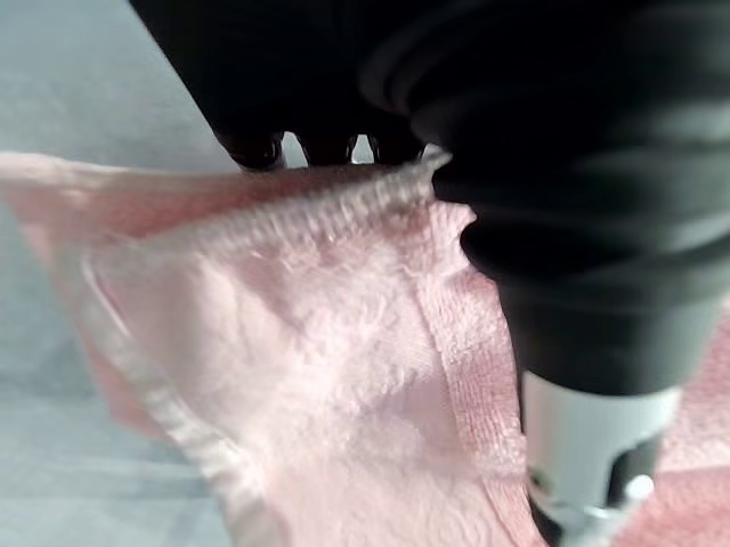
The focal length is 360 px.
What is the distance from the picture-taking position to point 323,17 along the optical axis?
2.36 inches

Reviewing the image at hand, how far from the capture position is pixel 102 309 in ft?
0.556

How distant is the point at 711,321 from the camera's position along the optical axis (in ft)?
0.204

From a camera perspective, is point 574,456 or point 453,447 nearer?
point 574,456

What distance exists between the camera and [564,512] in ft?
0.307

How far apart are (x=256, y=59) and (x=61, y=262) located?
0.154m

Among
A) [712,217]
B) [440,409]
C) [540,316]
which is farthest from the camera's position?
[440,409]

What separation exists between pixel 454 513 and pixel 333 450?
0.202 feet

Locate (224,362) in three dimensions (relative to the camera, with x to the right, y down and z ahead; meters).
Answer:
(-0.070, 0.032, 0.166)

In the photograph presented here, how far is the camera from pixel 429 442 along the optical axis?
0.163 meters

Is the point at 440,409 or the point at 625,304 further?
the point at 440,409

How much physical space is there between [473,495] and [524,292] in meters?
0.129

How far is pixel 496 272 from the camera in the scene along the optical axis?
0.252 feet

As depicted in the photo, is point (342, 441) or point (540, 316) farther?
point (342, 441)

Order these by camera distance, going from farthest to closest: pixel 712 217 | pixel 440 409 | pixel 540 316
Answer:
pixel 440 409
pixel 540 316
pixel 712 217

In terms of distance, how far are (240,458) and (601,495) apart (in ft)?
0.501

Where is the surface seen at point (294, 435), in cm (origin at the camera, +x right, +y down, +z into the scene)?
(-3.7, 6.8, 16.9)

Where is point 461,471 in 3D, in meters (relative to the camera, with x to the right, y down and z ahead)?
(0.040, 0.081, 0.164)

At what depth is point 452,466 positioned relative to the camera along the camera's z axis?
0.164 metres

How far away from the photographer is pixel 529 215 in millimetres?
64

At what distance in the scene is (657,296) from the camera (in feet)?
0.194

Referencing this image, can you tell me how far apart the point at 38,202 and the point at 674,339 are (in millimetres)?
231
